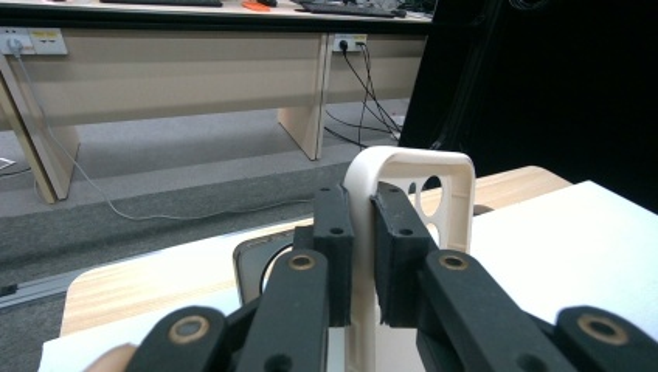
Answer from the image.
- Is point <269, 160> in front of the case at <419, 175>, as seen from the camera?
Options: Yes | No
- No
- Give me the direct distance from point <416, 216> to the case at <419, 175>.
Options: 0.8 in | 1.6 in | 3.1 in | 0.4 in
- 3.1 in
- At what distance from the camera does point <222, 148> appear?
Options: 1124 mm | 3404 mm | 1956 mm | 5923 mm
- 1956 mm
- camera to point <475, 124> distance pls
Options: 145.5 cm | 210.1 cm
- 145.5 cm
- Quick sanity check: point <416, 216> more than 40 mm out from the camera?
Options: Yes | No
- Yes
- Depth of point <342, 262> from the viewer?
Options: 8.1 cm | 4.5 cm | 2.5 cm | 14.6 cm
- 8.1 cm
